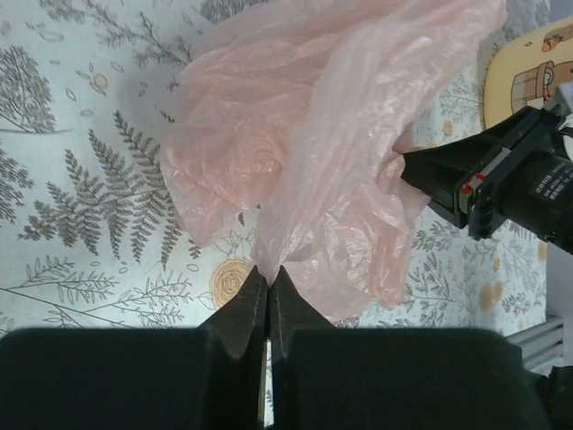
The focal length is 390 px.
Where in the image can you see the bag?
(326,134)

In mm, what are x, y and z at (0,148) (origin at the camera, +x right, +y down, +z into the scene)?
(-147, -34, 192)

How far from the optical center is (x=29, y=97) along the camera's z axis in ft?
0.659

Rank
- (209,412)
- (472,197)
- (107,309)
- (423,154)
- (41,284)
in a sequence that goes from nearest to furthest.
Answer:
(209,412) → (41,284) → (107,309) → (472,197) → (423,154)

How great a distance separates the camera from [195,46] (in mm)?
261

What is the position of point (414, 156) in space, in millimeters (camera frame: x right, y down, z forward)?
(112, -51, 339)

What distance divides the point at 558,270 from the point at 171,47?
0.788 m

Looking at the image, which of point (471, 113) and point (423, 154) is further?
point (471, 113)

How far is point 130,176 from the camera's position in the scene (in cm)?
23.4

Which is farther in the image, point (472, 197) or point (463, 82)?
point (463, 82)

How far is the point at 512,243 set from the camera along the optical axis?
0.586m

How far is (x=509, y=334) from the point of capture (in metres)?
0.582

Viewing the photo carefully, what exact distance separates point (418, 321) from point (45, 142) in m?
0.390

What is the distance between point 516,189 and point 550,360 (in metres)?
0.578

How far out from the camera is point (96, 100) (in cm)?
22.1

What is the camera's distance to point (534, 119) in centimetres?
28.5

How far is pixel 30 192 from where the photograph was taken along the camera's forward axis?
20.1cm

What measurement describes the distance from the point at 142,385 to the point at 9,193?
0.212 metres
